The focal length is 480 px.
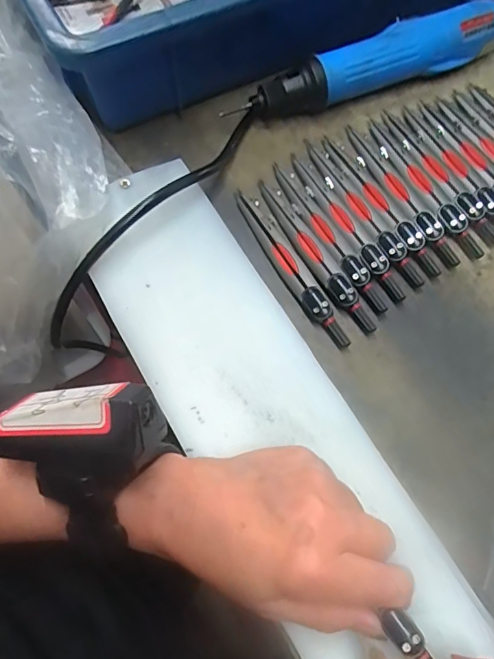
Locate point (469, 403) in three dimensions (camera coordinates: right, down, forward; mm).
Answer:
(136, 45, 283)

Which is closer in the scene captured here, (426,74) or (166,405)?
(166,405)

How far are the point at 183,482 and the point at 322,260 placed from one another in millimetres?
166

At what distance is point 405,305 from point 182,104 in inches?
8.53

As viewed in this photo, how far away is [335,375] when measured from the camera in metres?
0.290

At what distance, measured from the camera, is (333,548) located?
7.48 inches

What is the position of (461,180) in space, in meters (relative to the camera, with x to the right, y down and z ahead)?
(0.152, -0.104, 0.341)

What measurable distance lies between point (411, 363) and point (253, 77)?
0.796 ft

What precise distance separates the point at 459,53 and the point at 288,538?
371mm

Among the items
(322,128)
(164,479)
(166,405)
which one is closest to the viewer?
(164,479)

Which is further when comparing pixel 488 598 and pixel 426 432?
pixel 426 432

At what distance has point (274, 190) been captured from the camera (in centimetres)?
33.9

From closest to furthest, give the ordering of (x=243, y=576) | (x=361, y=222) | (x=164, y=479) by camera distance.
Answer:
1. (x=243, y=576)
2. (x=164, y=479)
3. (x=361, y=222)

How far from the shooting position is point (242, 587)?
0.646 ft

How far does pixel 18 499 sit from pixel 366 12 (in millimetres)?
390

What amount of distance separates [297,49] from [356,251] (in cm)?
16.7

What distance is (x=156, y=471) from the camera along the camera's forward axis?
22.4cm

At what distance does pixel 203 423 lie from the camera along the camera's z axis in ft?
0.883

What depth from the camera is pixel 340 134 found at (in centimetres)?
36.0

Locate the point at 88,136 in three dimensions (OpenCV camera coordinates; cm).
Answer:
(-9.1, -11.0, 29.0)

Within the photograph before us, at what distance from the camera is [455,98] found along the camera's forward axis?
1.230 ft

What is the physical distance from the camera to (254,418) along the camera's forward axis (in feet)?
0.886

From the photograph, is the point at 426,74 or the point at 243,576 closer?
the point at 243,576
